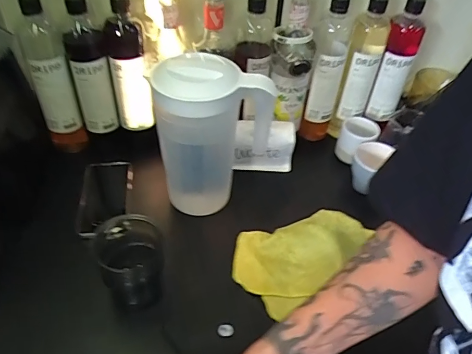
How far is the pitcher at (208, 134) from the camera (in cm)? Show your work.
Edges: (206, 52), (206, 215)
Actual span ≈ 24.1 cm
Span in the image = 215 - 52 = 163 px
Focal length ≈ 400 px
Distance = focal length · actual span / span in the image = 400 · 24.1 / 163 = 59.1 cm
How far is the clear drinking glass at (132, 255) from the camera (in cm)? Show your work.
Edges: (127, 214), (127, 308)
Actual span ≈ 12.5 cm
Span in the image = 308 - 214 = 94 px
Distance = focal length · actual span / span in the image = 400 · 12.5 / 94 = 53.2 cm
